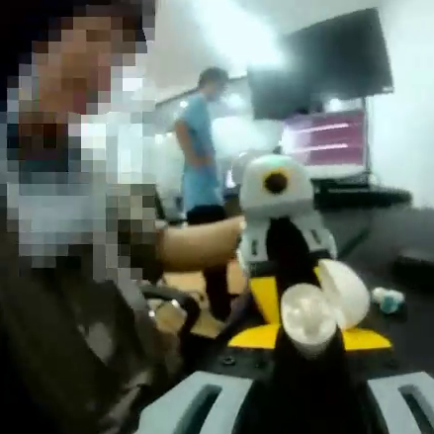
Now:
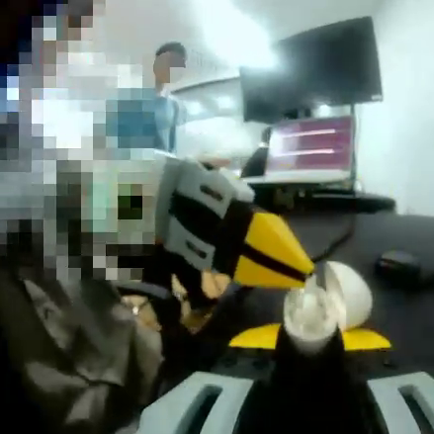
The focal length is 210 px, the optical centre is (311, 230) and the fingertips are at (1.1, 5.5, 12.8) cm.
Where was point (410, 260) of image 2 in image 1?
[429, 257]
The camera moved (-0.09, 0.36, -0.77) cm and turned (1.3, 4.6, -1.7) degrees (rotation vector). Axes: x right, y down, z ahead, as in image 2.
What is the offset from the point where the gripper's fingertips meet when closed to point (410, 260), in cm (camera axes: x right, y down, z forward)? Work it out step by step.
Same point in image 1: (429, 257)
Lens distortion: too large to triangulate
Estimated depth: about 22.3 cm
Right of the camera: about 11.6 cm
Down from the camera: about 3.5 cm
From the fingertips = (right, down, depth) - fingertips = (11.6, 3.5, 22.3) - (1.1, 5.5, 12.8) = (10.5, -2.0, 9.5) cm
Between the fingers? no
